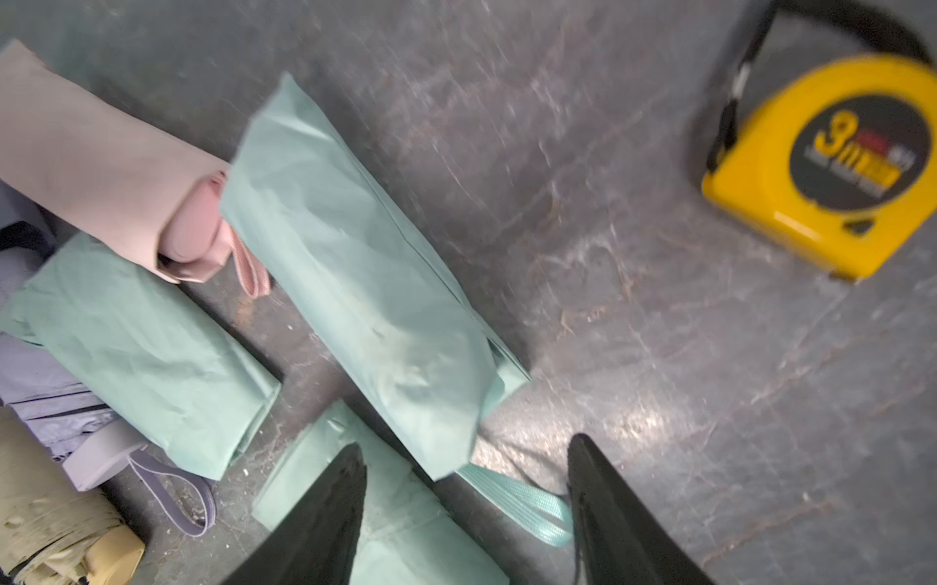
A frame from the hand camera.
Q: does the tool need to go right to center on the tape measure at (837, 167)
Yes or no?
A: yes
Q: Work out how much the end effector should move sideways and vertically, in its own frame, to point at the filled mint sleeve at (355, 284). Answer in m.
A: Go 0.045 m left and 0.027 m up.
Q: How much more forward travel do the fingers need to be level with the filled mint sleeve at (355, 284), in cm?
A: Approx. 5.9 cm.
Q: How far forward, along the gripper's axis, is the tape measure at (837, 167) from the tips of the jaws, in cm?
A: 5.1 cm along the approach axis.
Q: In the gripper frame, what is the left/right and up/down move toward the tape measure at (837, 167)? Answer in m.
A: You'd move 0.123 m right and 0.071 m up.
